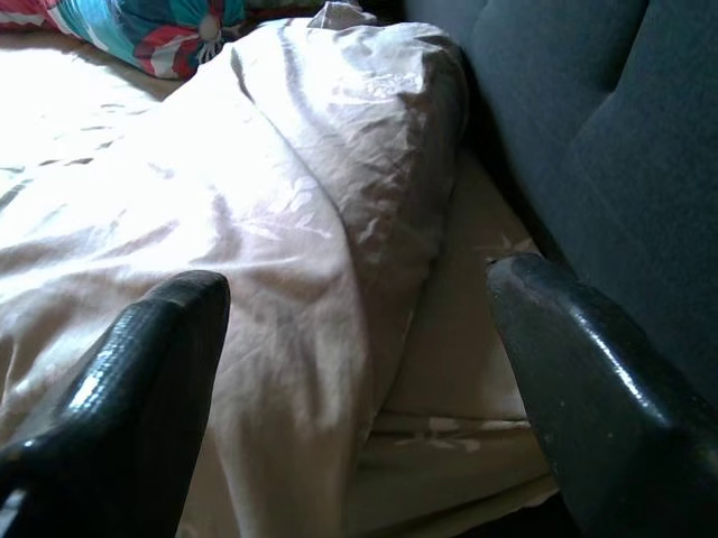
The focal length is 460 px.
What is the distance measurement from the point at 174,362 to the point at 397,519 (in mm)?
329

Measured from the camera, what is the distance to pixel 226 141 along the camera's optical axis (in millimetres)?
400

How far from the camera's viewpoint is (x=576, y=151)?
363 millimetres

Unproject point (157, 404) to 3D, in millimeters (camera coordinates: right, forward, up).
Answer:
(-29, 63, -20)

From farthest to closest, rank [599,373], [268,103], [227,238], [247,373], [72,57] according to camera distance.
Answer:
1. [72,57]
2. [268,103]
3. [227,238]
4. [247,373]
5. [599,373]

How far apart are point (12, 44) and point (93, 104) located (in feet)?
1.14

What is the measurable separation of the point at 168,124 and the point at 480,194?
0.34m

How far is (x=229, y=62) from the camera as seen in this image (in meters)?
0.53

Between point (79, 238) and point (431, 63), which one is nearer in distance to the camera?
point (79, 238)

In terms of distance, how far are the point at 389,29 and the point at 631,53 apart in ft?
1.08

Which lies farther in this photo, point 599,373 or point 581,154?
point 581,154

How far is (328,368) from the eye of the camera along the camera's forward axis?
0.24 meters

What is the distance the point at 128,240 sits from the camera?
317 mm

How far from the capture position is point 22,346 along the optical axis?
0.876 ft

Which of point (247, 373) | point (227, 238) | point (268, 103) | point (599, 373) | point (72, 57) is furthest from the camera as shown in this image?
point (72, 57)

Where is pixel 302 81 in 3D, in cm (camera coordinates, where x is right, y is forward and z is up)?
(-6.3, 48.4, 19.3)

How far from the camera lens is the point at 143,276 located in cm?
28.2

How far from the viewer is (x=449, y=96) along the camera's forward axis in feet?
1.59

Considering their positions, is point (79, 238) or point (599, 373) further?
point (79, 238)

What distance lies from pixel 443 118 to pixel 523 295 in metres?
0.41

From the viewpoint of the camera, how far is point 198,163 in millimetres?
385

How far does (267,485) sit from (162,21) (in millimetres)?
676

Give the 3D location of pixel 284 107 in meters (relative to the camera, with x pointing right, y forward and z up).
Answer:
(-0.074, 0.437, 0.149)
